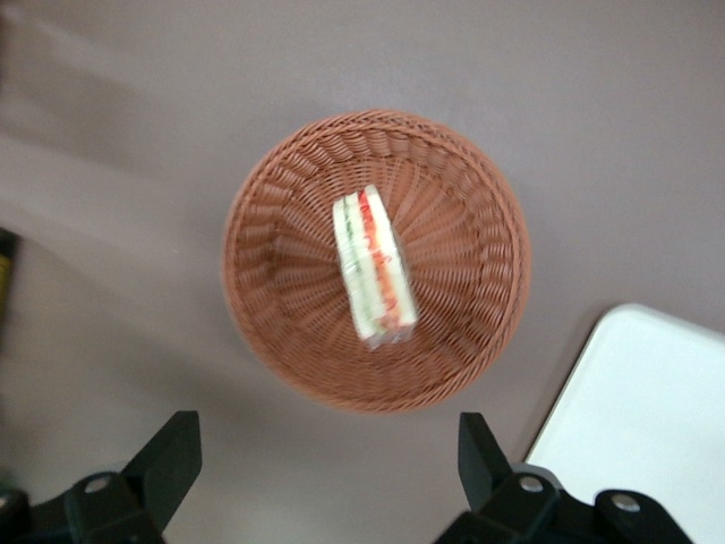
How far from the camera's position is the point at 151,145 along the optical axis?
1.512 feet

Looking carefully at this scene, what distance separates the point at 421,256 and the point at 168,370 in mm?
324

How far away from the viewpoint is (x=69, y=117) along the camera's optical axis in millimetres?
460

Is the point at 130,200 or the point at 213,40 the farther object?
the point at 130,200

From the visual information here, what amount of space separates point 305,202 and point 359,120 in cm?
10.4

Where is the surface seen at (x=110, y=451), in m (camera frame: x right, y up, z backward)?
(-0.318, -0.217, -0.544)

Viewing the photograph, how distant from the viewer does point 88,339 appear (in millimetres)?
514

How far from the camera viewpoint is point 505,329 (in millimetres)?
418

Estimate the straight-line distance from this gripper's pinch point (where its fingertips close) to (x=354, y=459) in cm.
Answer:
39.6

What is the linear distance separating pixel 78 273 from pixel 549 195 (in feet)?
1.71

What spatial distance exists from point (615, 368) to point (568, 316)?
0.261 ft

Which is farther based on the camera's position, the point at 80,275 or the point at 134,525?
the point at 80,275

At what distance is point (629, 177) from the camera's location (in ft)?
1.43

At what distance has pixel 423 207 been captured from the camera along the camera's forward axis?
0.44 metres

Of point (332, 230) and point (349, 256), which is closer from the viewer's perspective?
point (349, 256)

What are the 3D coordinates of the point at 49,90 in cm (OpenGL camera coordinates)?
(-33.0, 19.6, -45.6)

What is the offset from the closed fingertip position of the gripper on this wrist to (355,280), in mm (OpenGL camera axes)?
(3, 50, -204)

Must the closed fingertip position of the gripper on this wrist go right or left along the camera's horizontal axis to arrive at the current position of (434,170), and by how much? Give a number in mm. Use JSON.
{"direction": "right", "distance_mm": 79}

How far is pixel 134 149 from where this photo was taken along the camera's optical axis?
0.46m

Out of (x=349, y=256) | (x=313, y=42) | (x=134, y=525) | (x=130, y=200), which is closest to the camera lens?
(x=134, y=525)

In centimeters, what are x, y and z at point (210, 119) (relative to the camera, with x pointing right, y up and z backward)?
(-16.0, 16.3, -45.1)

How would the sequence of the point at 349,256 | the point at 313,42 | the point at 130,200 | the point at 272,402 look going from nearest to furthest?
the point at 349,256 → the point at 313,42 → the point at 130,200 → the point at 272,402

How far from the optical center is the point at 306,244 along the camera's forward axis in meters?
0.46

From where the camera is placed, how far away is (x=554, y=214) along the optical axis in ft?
1.47

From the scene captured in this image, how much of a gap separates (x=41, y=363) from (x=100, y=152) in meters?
0.27

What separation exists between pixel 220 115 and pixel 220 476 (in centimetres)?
42.4

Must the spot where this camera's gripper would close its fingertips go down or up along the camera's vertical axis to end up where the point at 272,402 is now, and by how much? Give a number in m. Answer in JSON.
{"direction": "down", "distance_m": 0.094}
